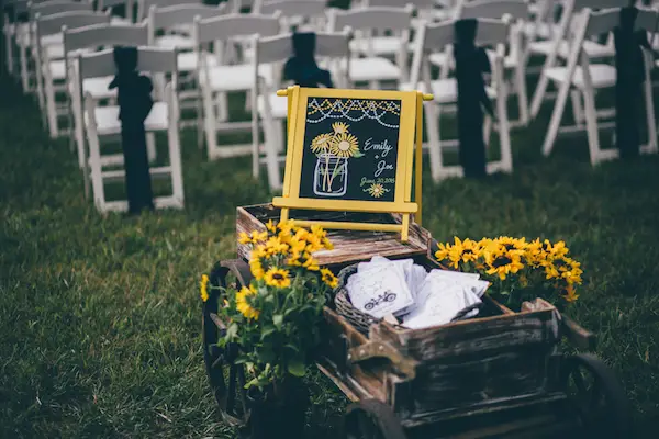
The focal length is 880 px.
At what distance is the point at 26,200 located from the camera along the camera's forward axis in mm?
5664

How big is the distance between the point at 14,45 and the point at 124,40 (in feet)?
15.6

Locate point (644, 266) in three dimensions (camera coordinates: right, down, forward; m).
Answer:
(1.66, 0.25, 4.65)

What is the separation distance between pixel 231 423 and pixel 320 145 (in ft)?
3.76

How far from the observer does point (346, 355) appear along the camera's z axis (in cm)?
282

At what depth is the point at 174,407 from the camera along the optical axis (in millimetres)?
3445

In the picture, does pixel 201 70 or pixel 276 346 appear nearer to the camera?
pixel 276 346

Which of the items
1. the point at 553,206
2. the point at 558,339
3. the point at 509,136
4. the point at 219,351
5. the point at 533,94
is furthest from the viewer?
the point at 533,94

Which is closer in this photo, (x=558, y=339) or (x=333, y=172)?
(x=558, y=339)

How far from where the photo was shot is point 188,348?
3.84 m

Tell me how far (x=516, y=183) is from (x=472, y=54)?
0.94m

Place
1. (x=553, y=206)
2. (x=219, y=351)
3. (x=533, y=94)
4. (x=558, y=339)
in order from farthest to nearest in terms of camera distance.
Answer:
1. (x=533, y=94)
2. (x=553, y=206)
3. (x=219, y=351)
4. (x=558, y=339)

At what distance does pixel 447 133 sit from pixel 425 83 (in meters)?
1.38

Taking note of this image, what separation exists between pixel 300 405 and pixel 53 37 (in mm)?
5837

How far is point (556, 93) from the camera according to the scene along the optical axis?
800 centimetres

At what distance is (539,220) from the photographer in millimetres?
5379

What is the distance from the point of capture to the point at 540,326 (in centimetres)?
269

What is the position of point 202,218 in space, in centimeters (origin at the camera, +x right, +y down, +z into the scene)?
(-79, 0, 547)

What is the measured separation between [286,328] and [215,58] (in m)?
5.07

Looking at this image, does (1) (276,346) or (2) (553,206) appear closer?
(1) (276,346)

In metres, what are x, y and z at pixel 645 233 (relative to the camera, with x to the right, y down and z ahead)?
(1.84, 0.08, 5.15)

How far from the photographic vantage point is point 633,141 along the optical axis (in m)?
6.54

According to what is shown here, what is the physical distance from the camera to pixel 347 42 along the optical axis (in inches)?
229
